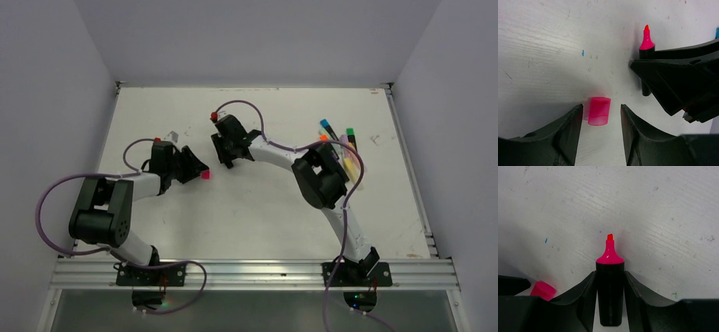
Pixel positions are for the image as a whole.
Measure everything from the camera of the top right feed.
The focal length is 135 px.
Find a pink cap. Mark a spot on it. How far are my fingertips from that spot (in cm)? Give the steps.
Where the fingertips would meet: pixel (603, 106), depth ≈ 14.8 cm
Pink cap: pixel (599, 111), depth ≈ 15.4 cm
Ahead = object depth − fingertip depth = 15.4 − 14.8 = 0.6 cm
Right of the fingertips ≈ -0.5 cm
Down from the fingertips ≈ 0.6 cm
Total distance = √(ahead² + right² + down²) = √(0.6² + (-0.5)² + 0.6²) = 1.0 cm
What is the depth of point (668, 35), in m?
0.24
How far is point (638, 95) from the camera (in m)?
0.22
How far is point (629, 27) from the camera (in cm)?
17.8
